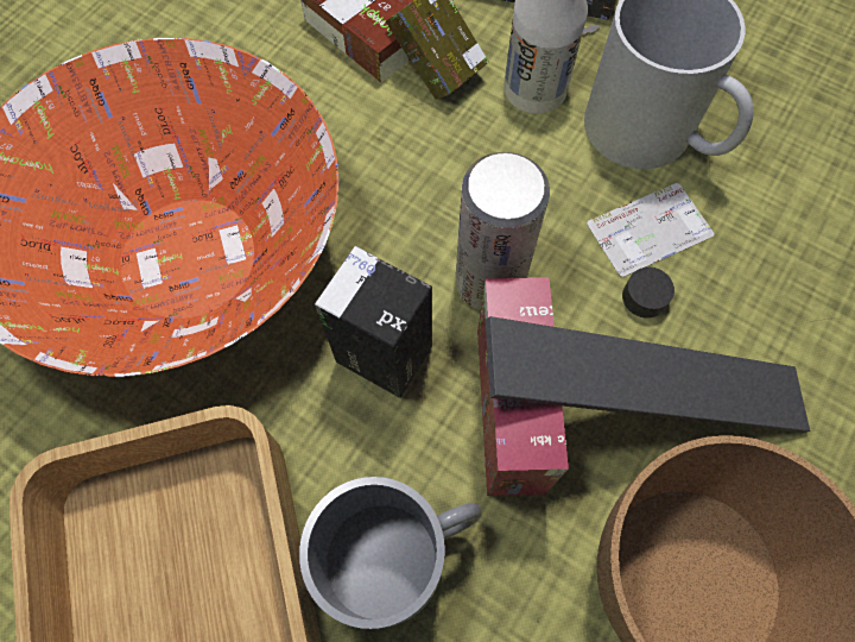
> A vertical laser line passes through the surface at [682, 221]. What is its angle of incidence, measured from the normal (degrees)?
About 0 deg.
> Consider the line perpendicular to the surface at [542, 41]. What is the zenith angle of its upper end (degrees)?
About 90 deg.
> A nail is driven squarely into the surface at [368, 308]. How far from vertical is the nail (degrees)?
About 0 deg.
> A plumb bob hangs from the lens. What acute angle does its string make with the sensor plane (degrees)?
About 68 deg.
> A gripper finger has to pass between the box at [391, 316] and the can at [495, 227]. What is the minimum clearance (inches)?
About 1.7 inches.
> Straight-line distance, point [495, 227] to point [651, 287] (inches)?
About 6.6 inches.
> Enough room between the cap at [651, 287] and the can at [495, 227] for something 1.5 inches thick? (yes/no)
Yes.
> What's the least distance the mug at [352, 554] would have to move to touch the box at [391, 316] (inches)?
About 2.8 inches.
